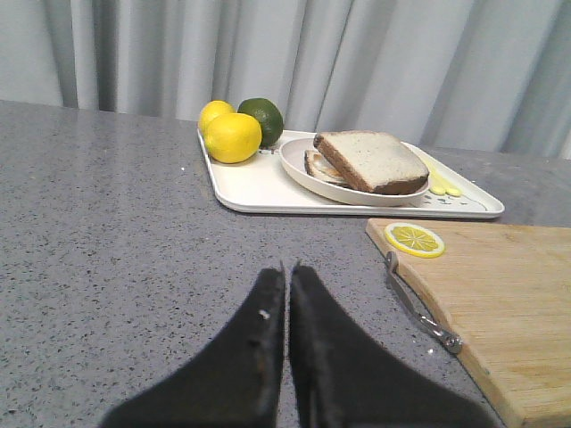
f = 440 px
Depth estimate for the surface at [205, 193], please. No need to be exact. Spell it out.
four hundred eighty-eight millimetres

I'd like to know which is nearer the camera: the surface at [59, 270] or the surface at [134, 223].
the surface at [59, 270]

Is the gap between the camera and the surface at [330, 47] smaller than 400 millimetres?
no

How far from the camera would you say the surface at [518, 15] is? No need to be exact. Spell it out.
seven hundred eighty-nine millimetres

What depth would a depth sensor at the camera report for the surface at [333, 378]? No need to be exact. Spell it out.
sixty-seven millimetres

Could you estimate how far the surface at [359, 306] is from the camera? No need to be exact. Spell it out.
three hundred fifty-three millimetres

